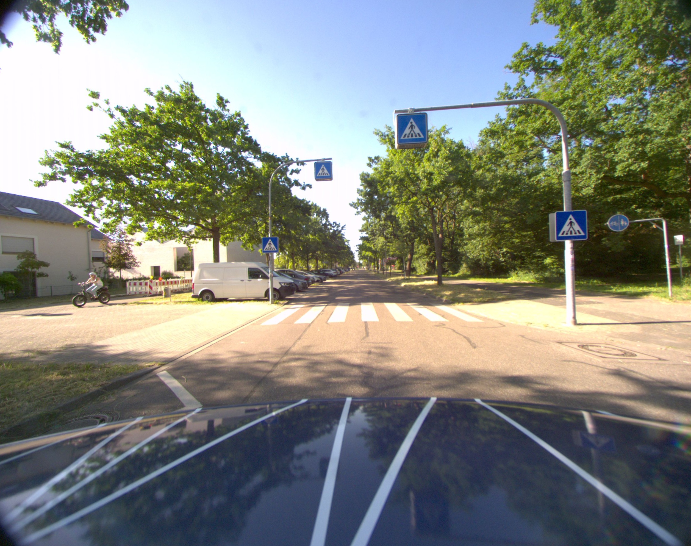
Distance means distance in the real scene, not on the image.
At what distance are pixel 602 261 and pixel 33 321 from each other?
28940 millimetres

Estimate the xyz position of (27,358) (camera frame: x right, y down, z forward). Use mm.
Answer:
(-6680, 1796, 5384)

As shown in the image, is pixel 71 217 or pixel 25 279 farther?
pixel 71 217

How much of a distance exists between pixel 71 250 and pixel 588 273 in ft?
142

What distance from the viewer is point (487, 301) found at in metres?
10.9

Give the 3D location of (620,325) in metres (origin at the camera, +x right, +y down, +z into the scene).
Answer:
(7.23, 1.38, 6.44)

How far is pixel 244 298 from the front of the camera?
502 inches

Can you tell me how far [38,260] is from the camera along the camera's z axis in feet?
74.1

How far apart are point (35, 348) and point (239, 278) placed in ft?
23.3

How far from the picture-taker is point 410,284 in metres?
22.4

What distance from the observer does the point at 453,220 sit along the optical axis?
177 ft

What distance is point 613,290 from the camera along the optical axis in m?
11.6

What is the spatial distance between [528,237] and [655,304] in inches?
442

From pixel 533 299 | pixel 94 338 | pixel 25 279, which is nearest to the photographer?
pixel 94 338

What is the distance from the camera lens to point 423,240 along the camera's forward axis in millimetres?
39637

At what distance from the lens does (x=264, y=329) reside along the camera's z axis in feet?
24.5

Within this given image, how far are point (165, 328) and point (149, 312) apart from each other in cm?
401

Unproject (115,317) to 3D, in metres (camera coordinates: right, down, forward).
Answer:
(-9.02, 1.76, 10.00)

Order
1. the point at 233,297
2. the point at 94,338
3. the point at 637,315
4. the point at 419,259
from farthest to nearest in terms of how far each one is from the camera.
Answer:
the point at 419,259
the point at 233,297
the point at 637,315
the point at 94,338

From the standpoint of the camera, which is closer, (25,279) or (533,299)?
(533,299)

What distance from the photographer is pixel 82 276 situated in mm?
25643

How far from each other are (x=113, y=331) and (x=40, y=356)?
2255mm

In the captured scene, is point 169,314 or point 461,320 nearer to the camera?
point 461,320
